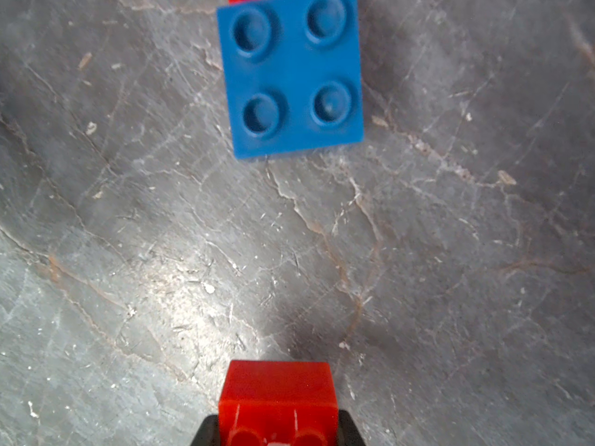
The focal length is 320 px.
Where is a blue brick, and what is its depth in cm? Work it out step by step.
Position in the image: (288, 36)
Opposite edges: (225, 80), (359, 63)
Span in the image = sqrt((359 - 225)^2 + (80 - 63)^2) = 135 px
Actual span: about 3.1 cm
Distance = focal length * actual span / span in the image = 320 * 3.1 / 135 = 7.3 cm
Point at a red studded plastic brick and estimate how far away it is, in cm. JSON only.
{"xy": [279, 398], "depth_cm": 8.5}
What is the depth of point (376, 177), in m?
0.11
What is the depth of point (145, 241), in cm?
12.5
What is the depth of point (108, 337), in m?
0.14
